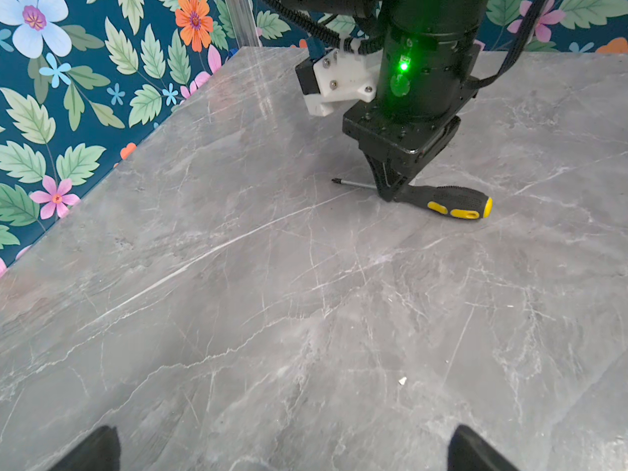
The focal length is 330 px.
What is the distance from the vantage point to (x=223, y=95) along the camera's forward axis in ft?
1.84

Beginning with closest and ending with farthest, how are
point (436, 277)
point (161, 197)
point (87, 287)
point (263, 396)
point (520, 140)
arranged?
point (263, 396)
point (436, 277)
point (87, 287)
point (520, 140)
point (161, 197)

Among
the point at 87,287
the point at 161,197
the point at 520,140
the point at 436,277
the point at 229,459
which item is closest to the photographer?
the point at 229,459

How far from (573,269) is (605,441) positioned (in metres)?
0.12

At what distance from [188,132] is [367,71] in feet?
1.08

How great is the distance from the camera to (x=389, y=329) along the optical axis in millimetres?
268

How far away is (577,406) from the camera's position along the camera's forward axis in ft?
0.72

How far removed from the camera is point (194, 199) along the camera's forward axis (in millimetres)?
410

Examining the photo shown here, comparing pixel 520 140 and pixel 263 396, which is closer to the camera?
pixel 263 396

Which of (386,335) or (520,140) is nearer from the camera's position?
(386,335)

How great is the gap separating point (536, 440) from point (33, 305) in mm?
473

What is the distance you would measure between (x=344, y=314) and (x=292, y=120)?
296 millimetres

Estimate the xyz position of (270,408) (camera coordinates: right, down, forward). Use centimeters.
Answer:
(-3.4, 12.2, 24.3)

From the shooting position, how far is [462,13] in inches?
7.82

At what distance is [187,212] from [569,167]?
0.40 m

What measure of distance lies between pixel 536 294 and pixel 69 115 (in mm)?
584

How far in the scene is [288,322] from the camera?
0.28 m

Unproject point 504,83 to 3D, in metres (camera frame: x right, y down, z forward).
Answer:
(0.228, -0.171, 0.439)

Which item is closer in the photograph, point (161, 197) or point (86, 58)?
point (161, 197)

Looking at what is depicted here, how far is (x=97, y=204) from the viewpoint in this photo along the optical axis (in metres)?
0.44

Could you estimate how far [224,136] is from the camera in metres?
0.48

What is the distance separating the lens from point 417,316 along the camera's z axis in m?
0.27

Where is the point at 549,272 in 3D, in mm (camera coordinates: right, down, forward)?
(182, 28, 277)
